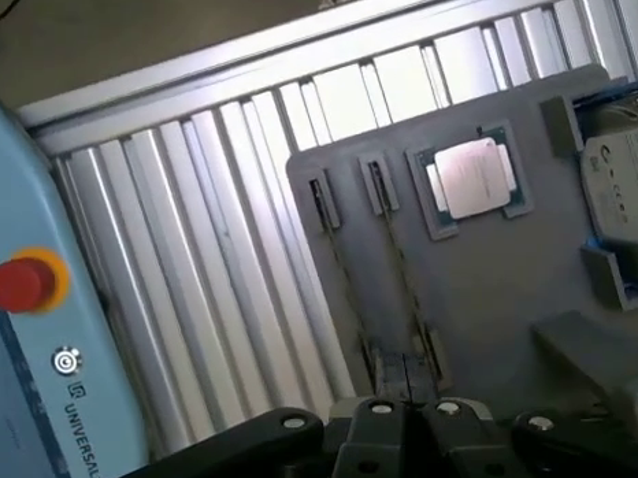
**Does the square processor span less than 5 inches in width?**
yes

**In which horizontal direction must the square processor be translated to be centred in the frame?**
left

